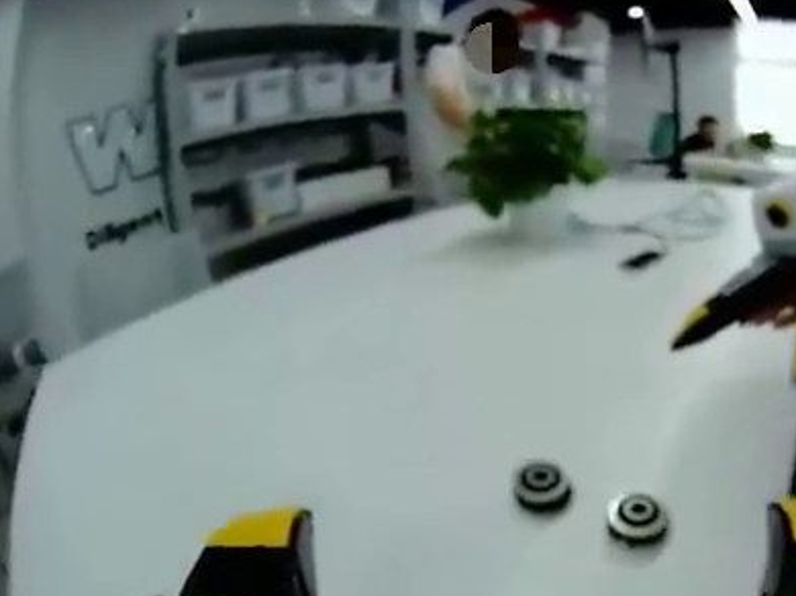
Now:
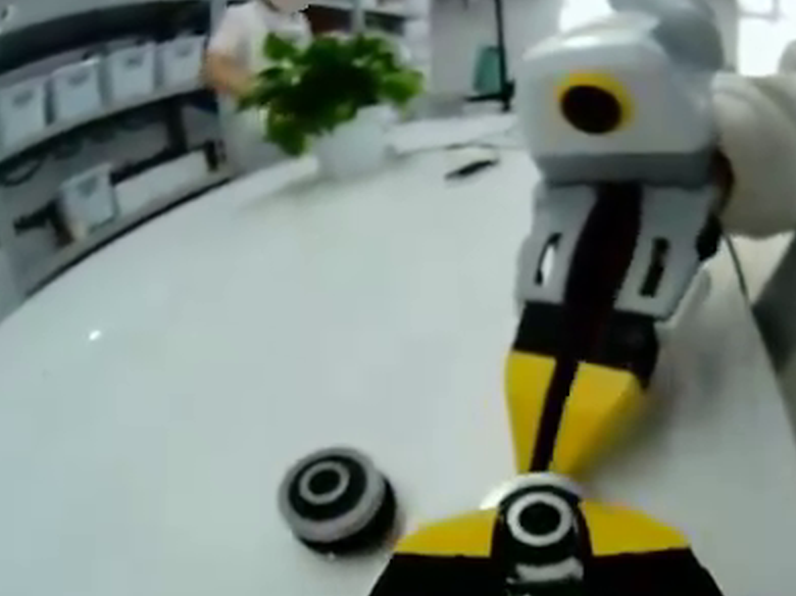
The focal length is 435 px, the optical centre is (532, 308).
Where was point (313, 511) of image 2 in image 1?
[532, 488]
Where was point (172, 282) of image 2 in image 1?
[395, 314]
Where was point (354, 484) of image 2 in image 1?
[556, 480]
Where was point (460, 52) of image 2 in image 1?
[637, 108]
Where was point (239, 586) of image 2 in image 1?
[476, 520]
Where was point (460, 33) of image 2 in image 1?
[637, 90]
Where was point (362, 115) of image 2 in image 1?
[554, 191]
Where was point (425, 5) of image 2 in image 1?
[604, 51]
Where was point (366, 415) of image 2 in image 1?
[558, 445]
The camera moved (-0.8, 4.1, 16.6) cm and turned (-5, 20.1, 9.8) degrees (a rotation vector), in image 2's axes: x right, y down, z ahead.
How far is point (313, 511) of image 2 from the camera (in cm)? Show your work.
Match in image 1: (532, 488)
Lens distortion: too large to triangulate
Depth: about 12.1 cm
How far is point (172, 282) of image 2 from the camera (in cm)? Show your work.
Match in image 1: (395, 314)
Lens distortion: too large to triangulate
Depth: about 36.8 cm
